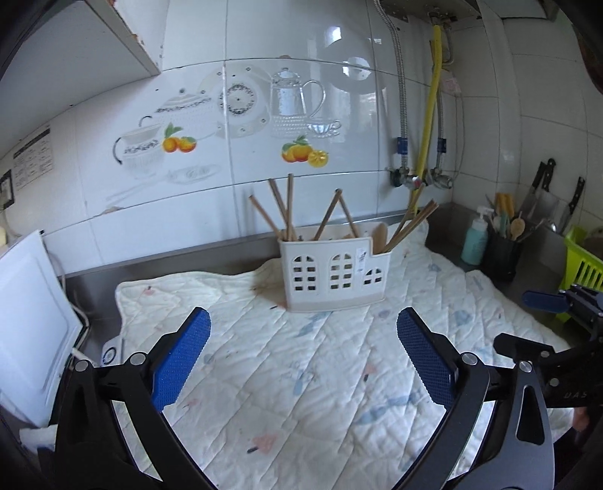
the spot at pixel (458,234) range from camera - 62.3 cm.
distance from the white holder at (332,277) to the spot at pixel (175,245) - 31.3 cm.
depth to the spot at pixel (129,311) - 37.3 cm.
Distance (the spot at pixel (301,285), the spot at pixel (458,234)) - 55.8 cm.
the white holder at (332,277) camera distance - 38.6 cm.
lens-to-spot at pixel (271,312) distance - 41.3 cm.
